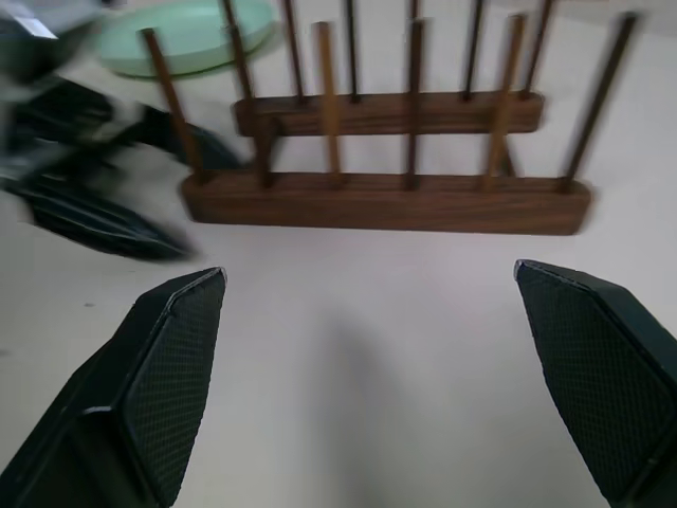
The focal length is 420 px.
Please compare the spot at pixel (382, 349) and the spot at pixel (230, 201) and say which is nearer to the camera.
Answer:
the spot at pixel (382, 349)
Find the real distance, not the image one, between the spot at pixel (382, 349) and the rack located at (386, 201).
Answer:
7.6 cm
distance from camera to the rack located at (386, 201)?
Answer:
20.8 cm
Is the distance from the camera to the spot at pixel (645, 362) greater than the distance to the spot at pixel (515, 162)? Return a boolean.
Answer:
false
With the spot at pixel (53, 36) as zero, what's the depth of the spot at pixel (112, 220)?
Answer:
2.8 cm
Estimate the distance from the camera to the spot at pixel (341, 178).
Answer:
21.6 cm
The spot at pixel (53, 36) and the spot at pixel (645, 362): distance?
Answer:
22.1 cm
